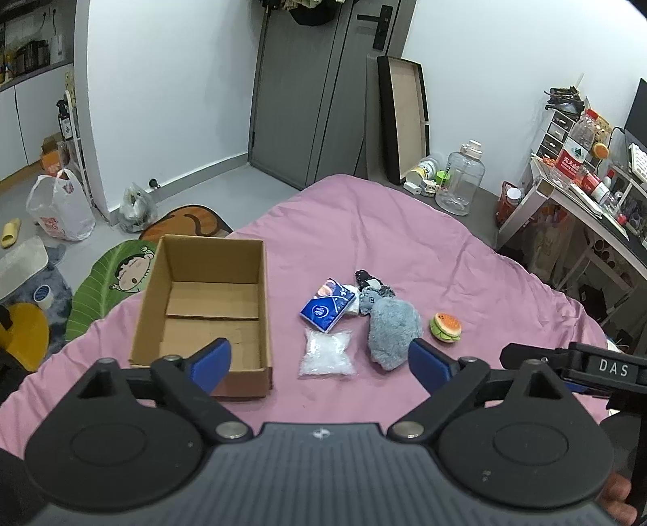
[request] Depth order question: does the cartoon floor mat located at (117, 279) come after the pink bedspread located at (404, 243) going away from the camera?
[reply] Yep
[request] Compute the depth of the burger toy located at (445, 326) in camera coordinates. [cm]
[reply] 43.6 centimetres
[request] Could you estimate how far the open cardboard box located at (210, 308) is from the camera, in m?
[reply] 0.430 metres
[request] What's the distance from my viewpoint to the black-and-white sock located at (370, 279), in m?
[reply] 0.511 metres
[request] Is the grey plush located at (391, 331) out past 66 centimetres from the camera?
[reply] Nope
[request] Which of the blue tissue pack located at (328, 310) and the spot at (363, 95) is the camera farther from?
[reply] The spot at (363, 95)
